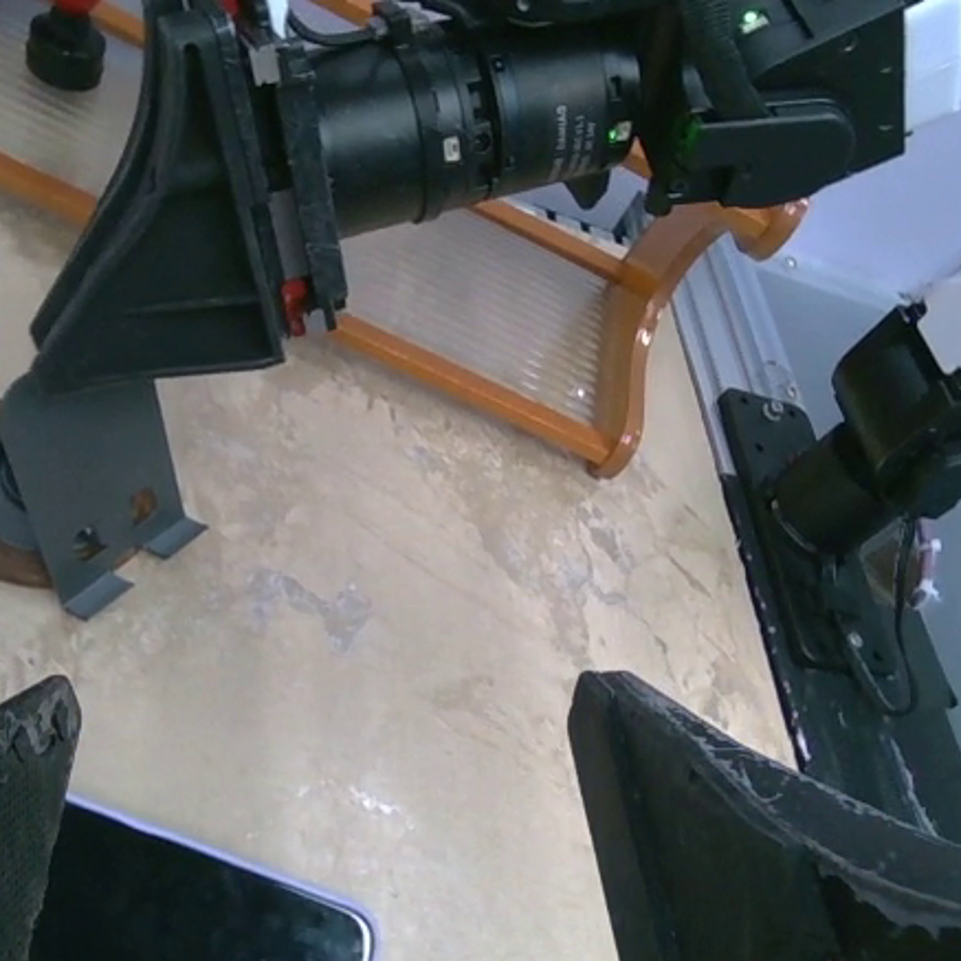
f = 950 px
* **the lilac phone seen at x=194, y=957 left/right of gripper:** Left
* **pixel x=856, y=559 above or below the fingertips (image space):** Above
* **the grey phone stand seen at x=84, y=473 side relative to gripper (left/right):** Left
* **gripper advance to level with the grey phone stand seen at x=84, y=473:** 17.2cm
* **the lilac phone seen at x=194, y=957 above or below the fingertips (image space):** Below
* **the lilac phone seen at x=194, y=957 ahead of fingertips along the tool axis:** 2.8cm
